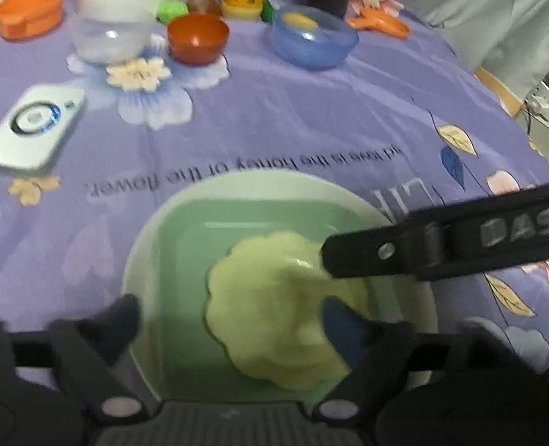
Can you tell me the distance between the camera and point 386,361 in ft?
0.266

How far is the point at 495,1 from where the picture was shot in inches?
22.34

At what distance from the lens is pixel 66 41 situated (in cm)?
33.4

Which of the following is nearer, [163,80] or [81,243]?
[81,243]

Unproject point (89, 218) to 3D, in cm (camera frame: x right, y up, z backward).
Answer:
(-12.0, 0.3, -22.0)

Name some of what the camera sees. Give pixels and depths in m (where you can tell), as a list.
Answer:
- orange-brown bowl [198,37]: 0.352 m
- clear plastic bowl [111,36]
- blue translucent bowl [314,39]

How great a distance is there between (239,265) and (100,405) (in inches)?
6.12

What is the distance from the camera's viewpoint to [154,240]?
202mm

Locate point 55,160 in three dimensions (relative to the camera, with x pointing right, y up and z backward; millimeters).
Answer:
(-159, 45, -233)

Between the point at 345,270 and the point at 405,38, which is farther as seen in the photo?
the point at 405,38

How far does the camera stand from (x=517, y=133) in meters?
0.464

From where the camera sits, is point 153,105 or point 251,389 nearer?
point 251,389

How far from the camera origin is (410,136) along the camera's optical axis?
1.185 ft

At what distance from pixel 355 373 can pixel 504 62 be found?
0.788m

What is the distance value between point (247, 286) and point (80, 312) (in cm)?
9.7

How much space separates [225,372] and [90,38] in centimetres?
33.4

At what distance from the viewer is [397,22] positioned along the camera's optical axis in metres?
0.553

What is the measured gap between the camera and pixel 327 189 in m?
0.260
